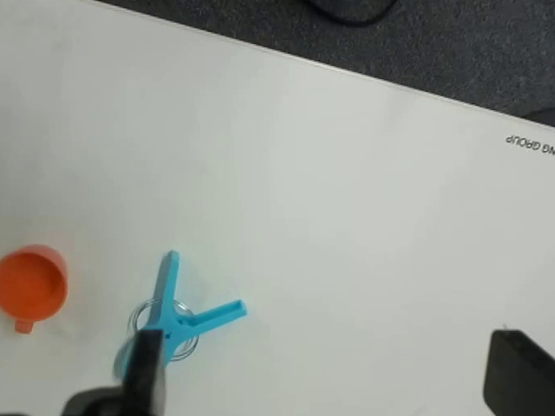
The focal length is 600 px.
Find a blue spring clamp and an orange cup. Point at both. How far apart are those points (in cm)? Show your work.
Blue spring clamp: at (176, 326), depth ~ 49.7 cm
Orange cup: at (31, 286), depth ~ 46.0 cm
Gap in the image plane ~ 11.5 cm
Depth gap = 49.7 - 46.0 = 3.7 cm
Total distance = sqrt(gap in the image plane**2 + depth gap**2) = sqrt(11.5**2 + 3.7**2) = 12.1 cm
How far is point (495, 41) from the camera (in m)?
1.169
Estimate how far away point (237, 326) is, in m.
0.520
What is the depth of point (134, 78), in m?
0.447
